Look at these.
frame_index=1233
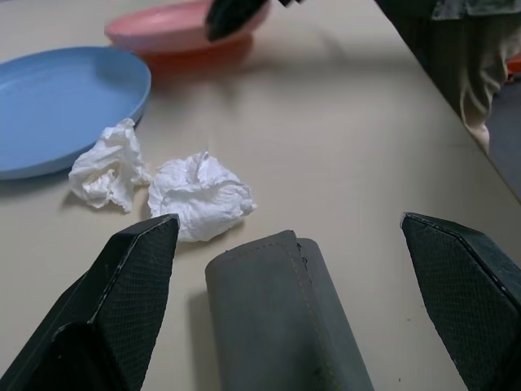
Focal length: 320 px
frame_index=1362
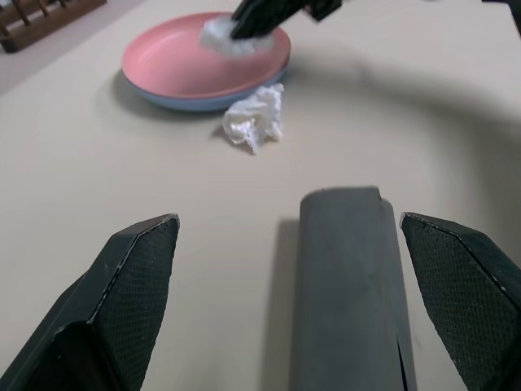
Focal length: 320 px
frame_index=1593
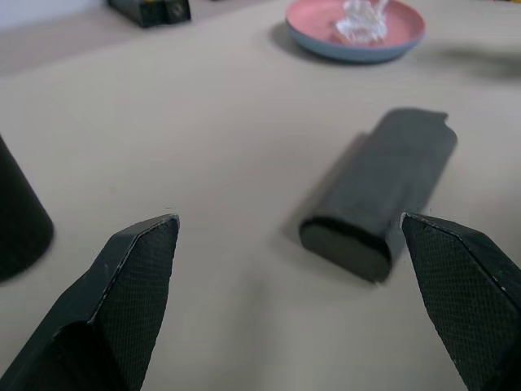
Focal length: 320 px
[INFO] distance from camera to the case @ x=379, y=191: 19.6 centimetres
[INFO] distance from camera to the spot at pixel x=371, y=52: 38.9 centimetres
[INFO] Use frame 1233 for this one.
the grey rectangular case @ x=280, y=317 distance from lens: 13.0 centimetres
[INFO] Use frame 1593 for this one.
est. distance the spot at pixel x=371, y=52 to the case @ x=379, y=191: 26.7 centimetres
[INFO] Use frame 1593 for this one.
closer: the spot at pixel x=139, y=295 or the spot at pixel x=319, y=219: the spot at pixel x=139, y=295
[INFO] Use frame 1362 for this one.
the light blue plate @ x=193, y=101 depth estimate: 31.2 centimetres
